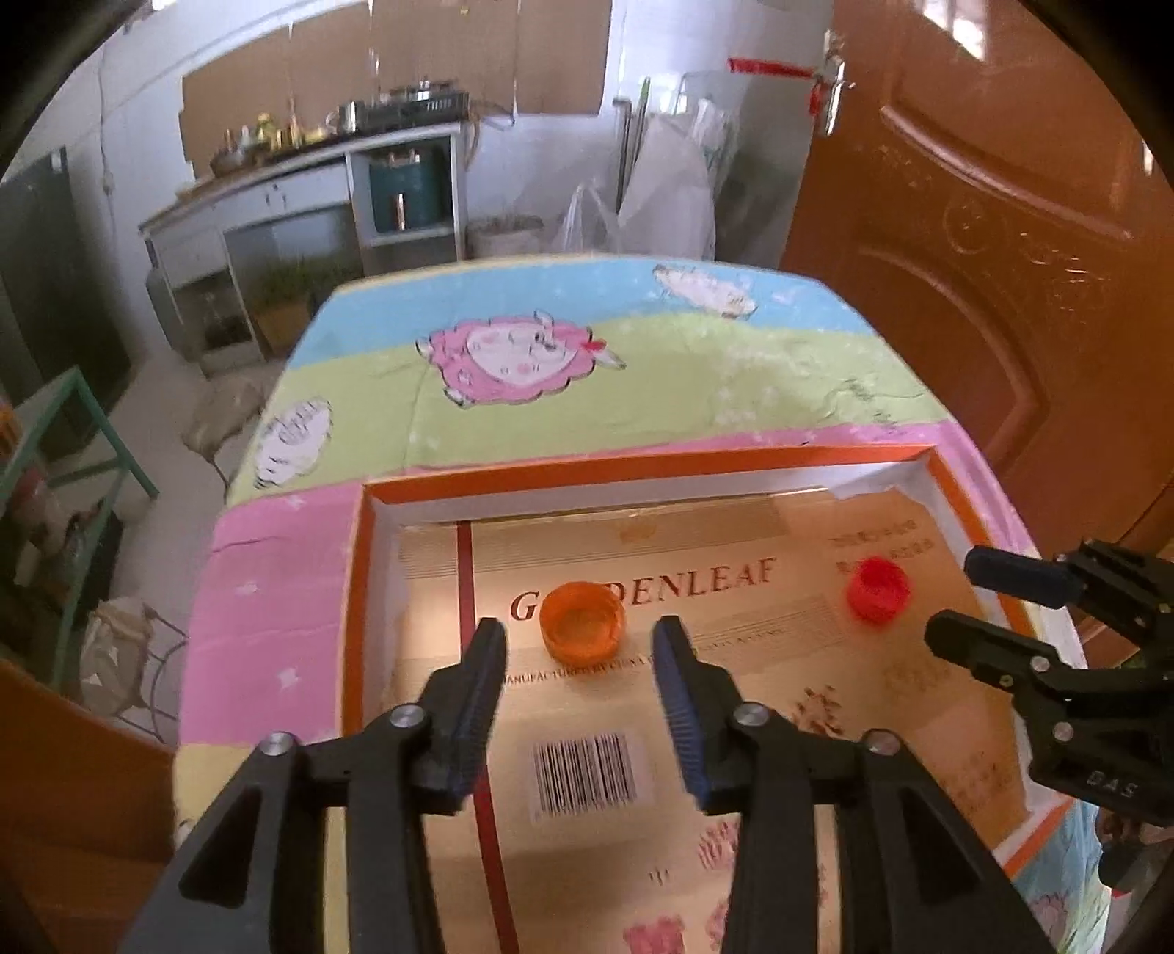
Prompt: To guard the orange bottle cap located at (581, 621) against a sideways collision with the red cap located at (876, 588), on which side of the orange bottle cap located at (581, 621) should a bumper go, right or left?
Response: Right.

Prompt: With sorted(objs, key=lambda o: -o.x), would the red cap located at (876, 588) appear after or before a detection at the image's centre column?
Response: Before.

